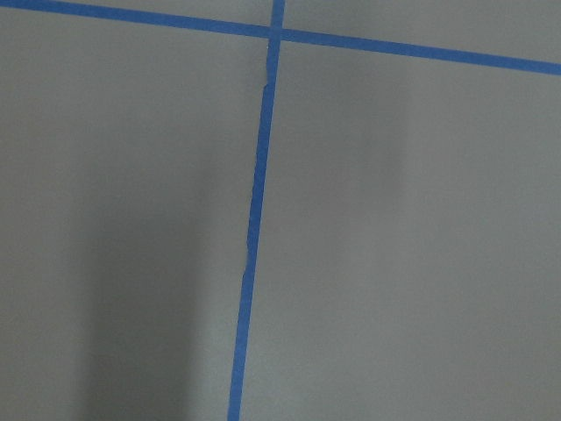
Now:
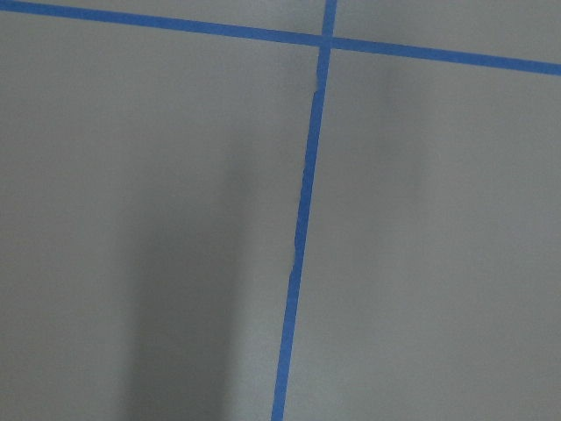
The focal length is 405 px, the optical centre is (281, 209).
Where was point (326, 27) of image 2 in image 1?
[275, 18]
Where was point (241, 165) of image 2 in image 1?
[189, 163]
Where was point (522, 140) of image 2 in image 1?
[474, 134]
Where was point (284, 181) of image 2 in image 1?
[235, 180]
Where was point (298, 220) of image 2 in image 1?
[250, 219]
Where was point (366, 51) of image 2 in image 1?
[317, 43]
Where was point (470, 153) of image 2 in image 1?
[422, 148]
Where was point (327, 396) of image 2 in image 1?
[283, 397]
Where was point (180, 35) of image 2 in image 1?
[120, 26]
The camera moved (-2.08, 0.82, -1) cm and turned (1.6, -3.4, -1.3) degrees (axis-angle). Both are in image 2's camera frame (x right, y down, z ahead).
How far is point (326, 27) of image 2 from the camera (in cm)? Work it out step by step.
Match in image 1: (275, 18)
Lens distortion: small
Without the rotation = (275, 18) rotated by (-1.6, 3.4, 1.3) degrees = (303, 32)
Shift in x = 303 − 326 = -23 px
Pixels from centre = 303 − 281 = 22 px
Depth = (focal length × move right − pixels from centre × move ahead) / shift = (405 × (-2.08) − 22 × (-1)) / (-23) = (-842.4 − (-22)) / (-23) = -820.4 / (-23) = 35.7 cm
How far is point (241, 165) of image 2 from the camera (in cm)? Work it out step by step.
Match in image 1: (189, 163)
Lens distortion: small
Without the rotation = (189, 163) rotated by (-1.6, 3.4, 1.3) degrees = (215, 173)
Shift in x = 215 − 241 = -26 px
Pixels from centre = 215 − 281 = -66 px
Depth = (focal length × move right − pixels from centre × move ahead) / shift = (405 × (-2.08) − (-66) × (-1)) / (-26) = (-842.4 − 66) / (-26) = -908.4 / (-26) = 34.9 cm
